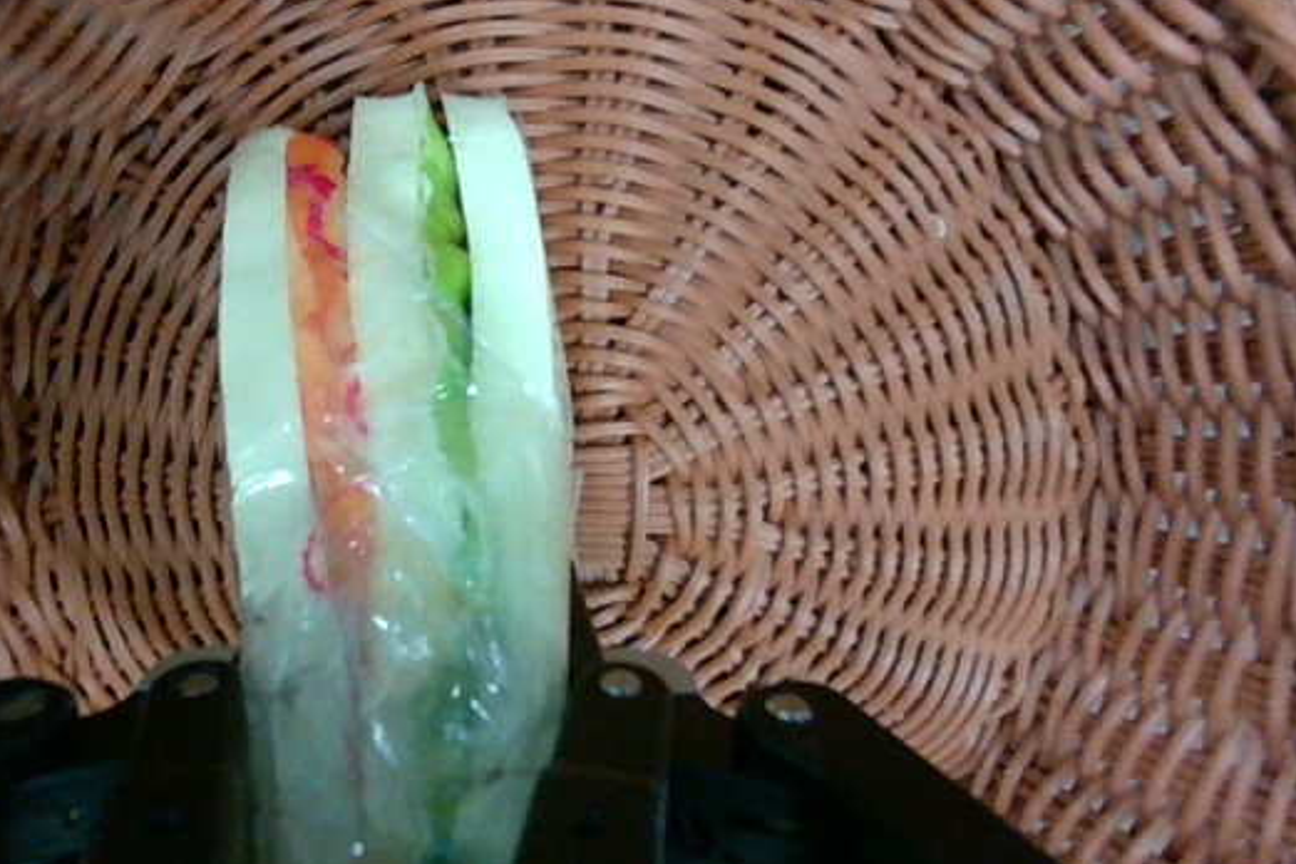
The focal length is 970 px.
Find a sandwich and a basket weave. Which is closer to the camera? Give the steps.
Sandwich: pixel (396, 405), depth ≈ 13.2 cm
Basket weave: pixel (880, 309), depth ≈ 19.0 cm
Compare the depths: 13.2 < 19.0
Closer: sandwich
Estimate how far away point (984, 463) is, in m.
0.193
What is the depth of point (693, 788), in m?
0.105
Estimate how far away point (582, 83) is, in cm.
18.6
